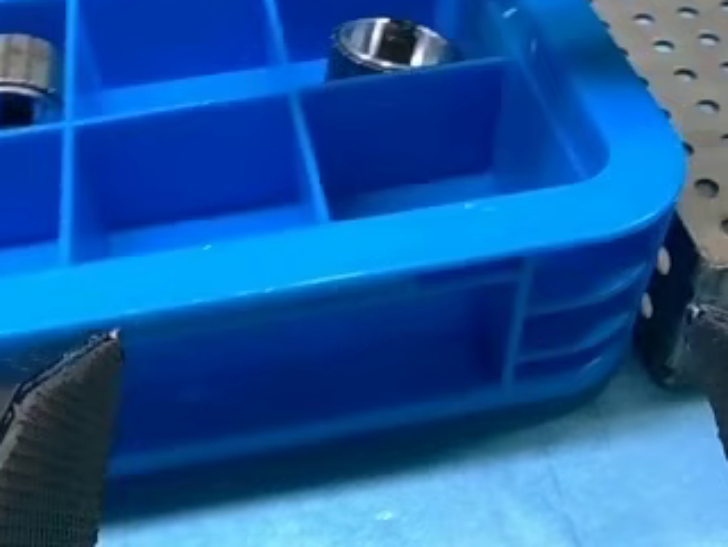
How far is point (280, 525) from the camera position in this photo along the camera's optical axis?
0.605 ft

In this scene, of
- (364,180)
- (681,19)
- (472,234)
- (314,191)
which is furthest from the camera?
(681,19)

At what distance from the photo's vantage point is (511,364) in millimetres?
175

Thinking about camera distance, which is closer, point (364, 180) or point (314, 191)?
point (314, 191)

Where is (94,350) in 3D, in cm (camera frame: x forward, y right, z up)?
(9.9, -3.0, -0.9)

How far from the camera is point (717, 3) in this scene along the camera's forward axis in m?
0.29

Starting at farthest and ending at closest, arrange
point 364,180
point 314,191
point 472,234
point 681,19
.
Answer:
point 681,19, point 364,180, point 314,191, point 472,234

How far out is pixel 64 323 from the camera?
0.466 ft

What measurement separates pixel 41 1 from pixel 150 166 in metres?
0.06

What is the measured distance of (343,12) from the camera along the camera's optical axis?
10.03 inches

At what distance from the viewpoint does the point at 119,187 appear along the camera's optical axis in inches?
8.38

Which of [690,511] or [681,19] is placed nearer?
[690,511]

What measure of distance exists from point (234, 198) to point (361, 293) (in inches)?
3.31

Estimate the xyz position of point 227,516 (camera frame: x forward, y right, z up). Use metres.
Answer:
(0.185, -0.028, -0.050)

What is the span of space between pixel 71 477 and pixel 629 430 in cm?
14.0

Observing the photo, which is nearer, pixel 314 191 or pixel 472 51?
pixel 314 191

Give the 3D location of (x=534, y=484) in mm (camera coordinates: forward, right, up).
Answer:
(191, 35, -44)

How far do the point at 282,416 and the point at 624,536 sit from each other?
0.07 metres

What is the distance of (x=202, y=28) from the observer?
248 mm

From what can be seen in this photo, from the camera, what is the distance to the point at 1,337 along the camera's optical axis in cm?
14.1

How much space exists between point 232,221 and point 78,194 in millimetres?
43

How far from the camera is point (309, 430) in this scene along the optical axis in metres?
0.18

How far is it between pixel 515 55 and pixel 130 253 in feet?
0.34
